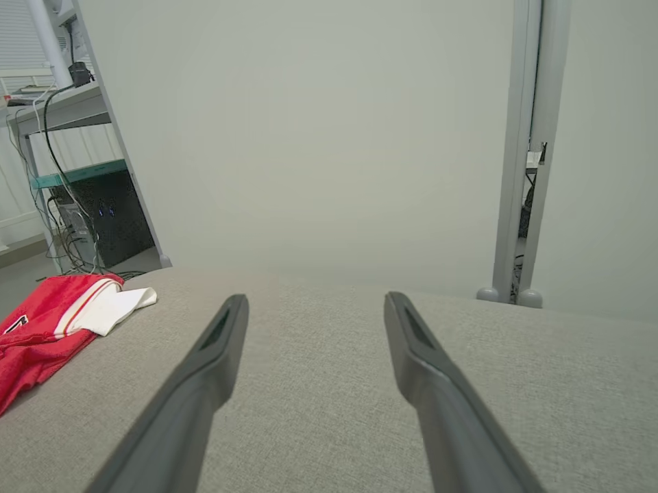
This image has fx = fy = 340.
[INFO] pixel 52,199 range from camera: 139.2 cm.
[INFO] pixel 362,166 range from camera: 66.9 cm.
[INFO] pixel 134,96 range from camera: 84.7 cm.
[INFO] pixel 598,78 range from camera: 47.5 cm.
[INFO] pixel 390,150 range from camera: 63.4 cm.
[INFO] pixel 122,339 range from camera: 38.1 cm.
